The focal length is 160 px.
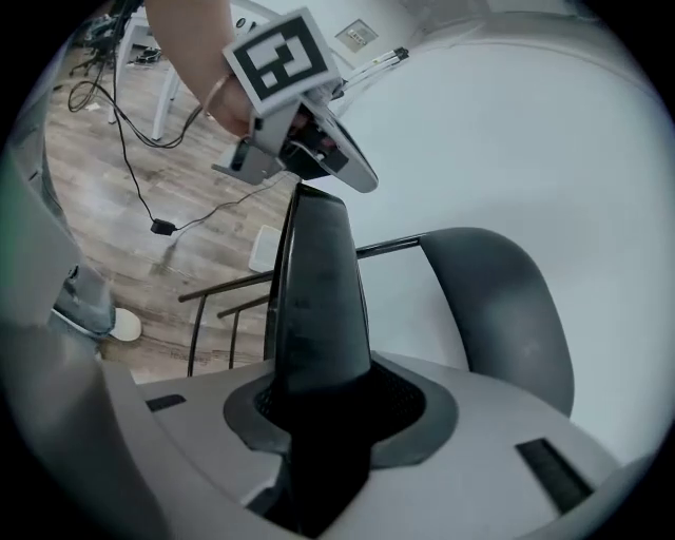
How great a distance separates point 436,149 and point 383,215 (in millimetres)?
303

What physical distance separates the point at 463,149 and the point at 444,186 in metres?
0.152

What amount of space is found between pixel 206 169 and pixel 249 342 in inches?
40.49

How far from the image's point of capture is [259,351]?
23.72 inches

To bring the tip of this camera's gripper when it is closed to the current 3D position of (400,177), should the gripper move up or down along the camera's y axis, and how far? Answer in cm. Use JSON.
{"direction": "up", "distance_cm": 38.5}

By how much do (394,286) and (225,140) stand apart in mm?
1569

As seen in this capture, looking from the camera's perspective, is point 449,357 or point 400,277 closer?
point 449,357

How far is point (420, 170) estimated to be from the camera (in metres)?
0.452

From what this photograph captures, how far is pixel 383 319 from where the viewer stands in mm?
440

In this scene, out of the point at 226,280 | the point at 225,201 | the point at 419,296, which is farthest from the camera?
the point at 225,201

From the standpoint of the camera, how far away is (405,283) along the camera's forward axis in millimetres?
420

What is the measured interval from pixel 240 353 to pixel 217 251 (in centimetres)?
47.0

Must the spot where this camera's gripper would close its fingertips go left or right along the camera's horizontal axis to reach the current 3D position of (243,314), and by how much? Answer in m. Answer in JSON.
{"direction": "left", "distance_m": 0.411}

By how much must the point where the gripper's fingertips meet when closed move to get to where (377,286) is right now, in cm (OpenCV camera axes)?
(12.5, 0.1, 38.0)

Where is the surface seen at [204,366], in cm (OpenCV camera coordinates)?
(-49.8, 36.0, 42.7)

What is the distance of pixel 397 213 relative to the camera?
48.3 centimetres

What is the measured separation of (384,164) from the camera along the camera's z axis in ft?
1.947

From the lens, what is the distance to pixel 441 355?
30.3cm

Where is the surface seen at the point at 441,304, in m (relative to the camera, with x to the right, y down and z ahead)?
(0.242, 0.083, 0.336)

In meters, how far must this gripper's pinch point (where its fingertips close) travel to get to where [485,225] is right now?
0.420

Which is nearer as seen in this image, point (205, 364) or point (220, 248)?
point (205, 364)

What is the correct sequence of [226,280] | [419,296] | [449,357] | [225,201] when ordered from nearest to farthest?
1. [449,357]
2. [419,296]
3. [226,280]
4. [225,201]

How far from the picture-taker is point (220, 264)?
0.633m

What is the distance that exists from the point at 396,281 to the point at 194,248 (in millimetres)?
823

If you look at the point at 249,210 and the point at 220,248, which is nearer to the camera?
the point at 220,248

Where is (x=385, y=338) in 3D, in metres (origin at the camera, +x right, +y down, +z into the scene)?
(0.130, 0.193, 0.416)

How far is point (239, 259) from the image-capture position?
70.9 centimetres
